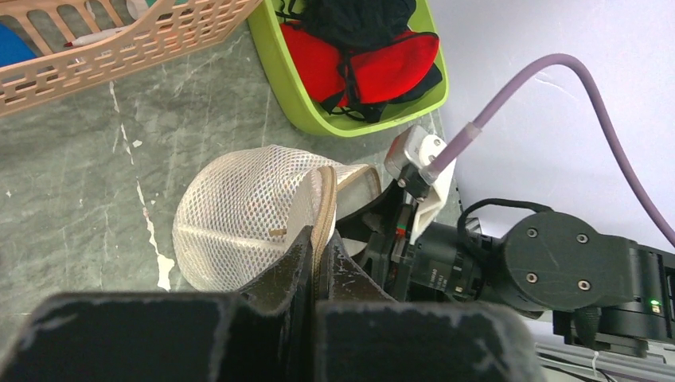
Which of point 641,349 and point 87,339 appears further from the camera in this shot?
point 641,349

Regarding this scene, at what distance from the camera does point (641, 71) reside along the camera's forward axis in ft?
1.768

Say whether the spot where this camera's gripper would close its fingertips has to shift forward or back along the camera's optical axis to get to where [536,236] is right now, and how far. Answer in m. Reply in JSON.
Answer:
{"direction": "forward", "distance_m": 0.060}

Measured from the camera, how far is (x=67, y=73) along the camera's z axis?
269 mm

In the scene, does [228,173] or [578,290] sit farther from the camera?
[228,173]

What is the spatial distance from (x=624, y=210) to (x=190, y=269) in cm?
69.6

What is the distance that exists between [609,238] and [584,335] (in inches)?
3.68

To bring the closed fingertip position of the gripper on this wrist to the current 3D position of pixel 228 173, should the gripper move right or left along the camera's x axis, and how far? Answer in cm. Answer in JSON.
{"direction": "left", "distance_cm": 9.5}

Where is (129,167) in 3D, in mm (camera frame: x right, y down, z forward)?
(-203, -25, 333)

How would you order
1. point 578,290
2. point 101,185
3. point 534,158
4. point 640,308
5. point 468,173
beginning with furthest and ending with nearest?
point 468,173
point 534,158
point 101,185
point 640,308
point 578,290

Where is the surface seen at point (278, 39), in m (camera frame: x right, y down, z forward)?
(-0.064, -0.168, 0.374)

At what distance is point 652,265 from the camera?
0.244 m

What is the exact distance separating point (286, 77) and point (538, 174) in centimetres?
54.6

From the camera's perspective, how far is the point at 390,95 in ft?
1.597

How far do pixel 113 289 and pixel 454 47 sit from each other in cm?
74.8

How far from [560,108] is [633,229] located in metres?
0.244

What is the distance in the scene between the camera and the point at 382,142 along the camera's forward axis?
59.8 cm

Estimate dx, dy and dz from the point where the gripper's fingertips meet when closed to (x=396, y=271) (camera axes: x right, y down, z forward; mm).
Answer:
(51, 41, 106)

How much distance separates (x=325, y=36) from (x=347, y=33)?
0.107 ft

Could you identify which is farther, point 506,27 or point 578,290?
point 506,27

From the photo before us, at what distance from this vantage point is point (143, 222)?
1.100ft

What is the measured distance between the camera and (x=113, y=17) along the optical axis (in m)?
0.336

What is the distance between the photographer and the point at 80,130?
31.0cm

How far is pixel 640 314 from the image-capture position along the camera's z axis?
23.6 centimetres

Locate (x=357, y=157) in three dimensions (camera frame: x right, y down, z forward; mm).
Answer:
(34, -57, 551)

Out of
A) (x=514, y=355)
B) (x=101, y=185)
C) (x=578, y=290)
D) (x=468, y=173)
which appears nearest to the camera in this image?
(x=514, y=355)

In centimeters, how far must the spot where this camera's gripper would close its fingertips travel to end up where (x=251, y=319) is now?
10.9
